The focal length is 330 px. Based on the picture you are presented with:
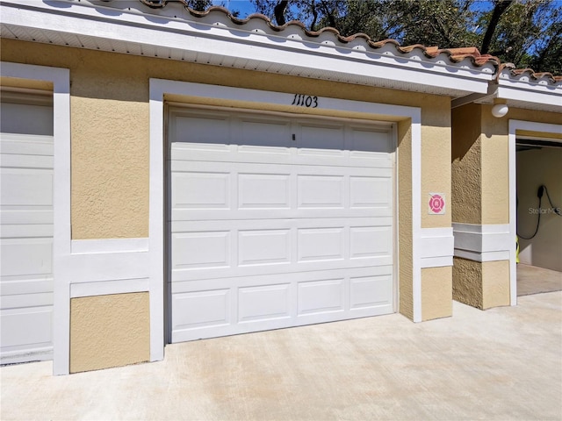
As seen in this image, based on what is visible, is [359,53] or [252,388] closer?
[252,388]

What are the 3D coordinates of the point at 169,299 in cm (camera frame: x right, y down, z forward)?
(-133, 106, 389)

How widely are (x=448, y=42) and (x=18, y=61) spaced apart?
9.55 m

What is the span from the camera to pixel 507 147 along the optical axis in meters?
5.28

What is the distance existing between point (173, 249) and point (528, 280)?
7.12 meters

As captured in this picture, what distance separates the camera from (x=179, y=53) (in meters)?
3.38

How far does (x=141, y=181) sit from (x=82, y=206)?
24.3 inches

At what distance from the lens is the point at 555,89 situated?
16.9 ft

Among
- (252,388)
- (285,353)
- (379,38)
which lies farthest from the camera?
(379,38)

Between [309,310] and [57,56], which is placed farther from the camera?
[309,310]

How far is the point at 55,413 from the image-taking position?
8.73ft

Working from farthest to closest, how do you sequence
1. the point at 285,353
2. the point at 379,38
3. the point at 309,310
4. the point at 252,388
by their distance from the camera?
the point at 379,38 > the point at 309,310 > the point at 285,353 > the point at 252,388

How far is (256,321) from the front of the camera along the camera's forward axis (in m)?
4.25

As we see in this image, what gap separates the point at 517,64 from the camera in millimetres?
9719

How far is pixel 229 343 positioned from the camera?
12.9 feet

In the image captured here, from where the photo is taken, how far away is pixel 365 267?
15.6ft

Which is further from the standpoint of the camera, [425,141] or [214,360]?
[425,141]

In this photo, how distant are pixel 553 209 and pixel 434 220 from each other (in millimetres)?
4652

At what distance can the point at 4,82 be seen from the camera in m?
3.18

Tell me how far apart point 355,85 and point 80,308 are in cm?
411

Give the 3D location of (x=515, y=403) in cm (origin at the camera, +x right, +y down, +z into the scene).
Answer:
(204, 167, 284)

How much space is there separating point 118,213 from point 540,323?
5.72m

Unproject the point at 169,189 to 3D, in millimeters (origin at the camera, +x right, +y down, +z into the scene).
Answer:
(-1330, -256, 3881)
